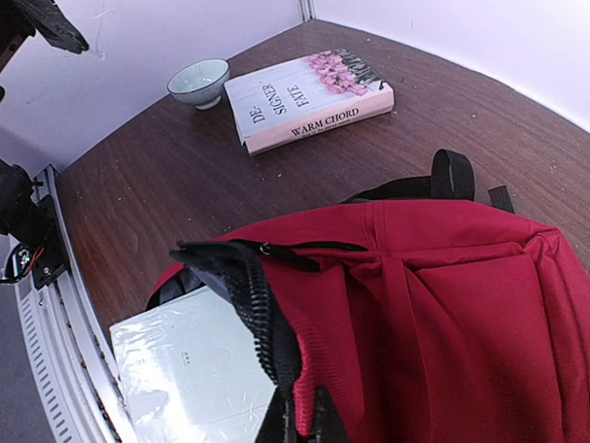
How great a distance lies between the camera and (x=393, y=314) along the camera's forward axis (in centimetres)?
25.3

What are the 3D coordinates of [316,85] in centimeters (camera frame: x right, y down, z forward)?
(3.1, -19.9, 45.2)

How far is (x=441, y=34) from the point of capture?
1.715 feet

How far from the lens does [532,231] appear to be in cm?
25.7

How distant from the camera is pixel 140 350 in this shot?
0.853 ft

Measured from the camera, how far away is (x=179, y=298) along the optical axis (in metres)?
0.287

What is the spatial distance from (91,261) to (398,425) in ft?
1.340

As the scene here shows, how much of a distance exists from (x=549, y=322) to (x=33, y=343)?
1.897 feet

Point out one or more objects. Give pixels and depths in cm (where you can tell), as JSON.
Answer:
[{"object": "pale bowl", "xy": [197, 81]}, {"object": "pale green book", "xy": [186, 380], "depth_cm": 24.1}, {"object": "student bag", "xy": [448, 302], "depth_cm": 25.2}]

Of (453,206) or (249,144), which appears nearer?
(453,206)

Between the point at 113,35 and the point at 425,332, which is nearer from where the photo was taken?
the point at 425,332

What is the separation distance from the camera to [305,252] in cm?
29.2

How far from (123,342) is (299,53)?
0.596 meters

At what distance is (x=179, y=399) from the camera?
231mm

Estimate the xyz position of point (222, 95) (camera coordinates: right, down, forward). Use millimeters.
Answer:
(-132, -228, 559)

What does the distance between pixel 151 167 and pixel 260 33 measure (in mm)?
470

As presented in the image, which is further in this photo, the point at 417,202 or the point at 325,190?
the point at 325,190

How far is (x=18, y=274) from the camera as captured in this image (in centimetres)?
38.5
